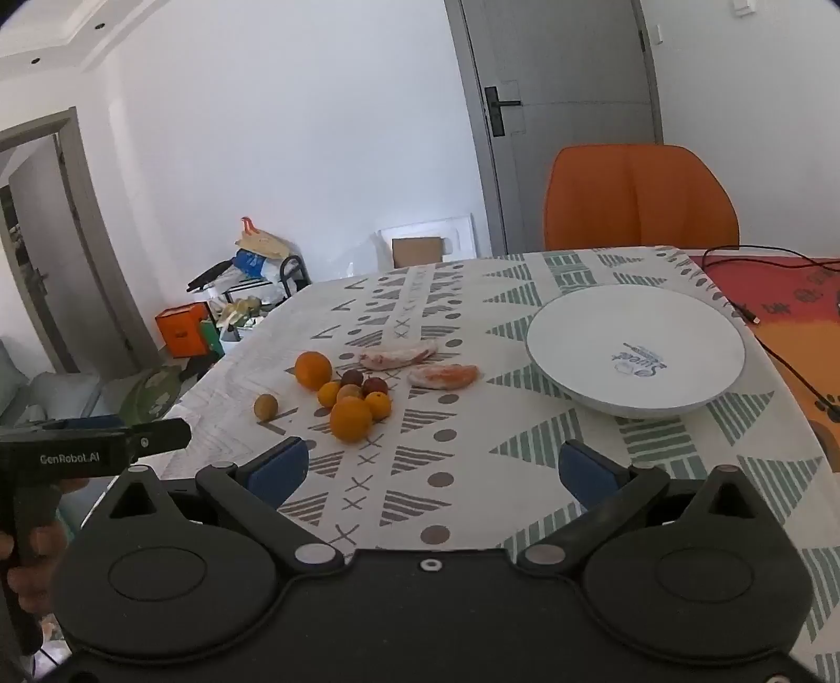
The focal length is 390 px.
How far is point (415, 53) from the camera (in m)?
1.37
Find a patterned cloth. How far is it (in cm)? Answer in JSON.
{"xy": [459, 471], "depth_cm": 27.5}
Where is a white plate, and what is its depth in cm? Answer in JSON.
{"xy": [628, 349], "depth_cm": 34.6}
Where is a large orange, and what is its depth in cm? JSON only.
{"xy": [313, 368], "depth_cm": 39.2}
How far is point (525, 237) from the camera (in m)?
1.74
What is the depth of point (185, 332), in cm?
220.9
